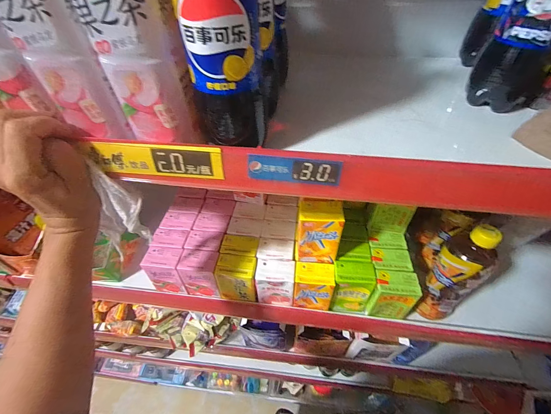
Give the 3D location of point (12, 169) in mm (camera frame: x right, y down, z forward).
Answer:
(-209, -30, 210)

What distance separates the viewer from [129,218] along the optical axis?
0.869 ft

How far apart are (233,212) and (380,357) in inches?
20.60

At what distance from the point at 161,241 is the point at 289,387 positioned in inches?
36.23

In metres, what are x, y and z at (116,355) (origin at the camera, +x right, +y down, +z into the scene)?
(-0.560, 0.525, 0.935)

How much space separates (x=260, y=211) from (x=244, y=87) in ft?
1.121

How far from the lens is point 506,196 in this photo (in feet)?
0.743

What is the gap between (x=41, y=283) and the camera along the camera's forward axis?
0.833 feet

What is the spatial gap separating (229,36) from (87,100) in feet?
0.447

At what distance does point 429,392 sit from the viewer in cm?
83.5

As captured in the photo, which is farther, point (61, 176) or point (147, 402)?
point (147, 402)

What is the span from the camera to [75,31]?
188 mm

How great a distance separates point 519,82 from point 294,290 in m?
0.390

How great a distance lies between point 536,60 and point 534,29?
3.6 centimetres

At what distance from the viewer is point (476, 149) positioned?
240 millimetres

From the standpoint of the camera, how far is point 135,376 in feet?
3.853

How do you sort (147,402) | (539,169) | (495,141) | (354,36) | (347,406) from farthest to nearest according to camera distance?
(147,402), (347,406), (354,36), (495,141), (539,169)

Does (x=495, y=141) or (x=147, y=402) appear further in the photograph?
(x=147, y=402)

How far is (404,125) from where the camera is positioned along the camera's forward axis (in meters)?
0.284

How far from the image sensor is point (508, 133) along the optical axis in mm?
266

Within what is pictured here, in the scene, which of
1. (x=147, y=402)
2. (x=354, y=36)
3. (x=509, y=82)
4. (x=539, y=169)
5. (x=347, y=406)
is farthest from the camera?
(x=147, y=402)

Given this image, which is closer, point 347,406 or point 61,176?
point 61,176

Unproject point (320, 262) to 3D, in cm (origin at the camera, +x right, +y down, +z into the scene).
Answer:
(7.6, 9.6, 45.4)
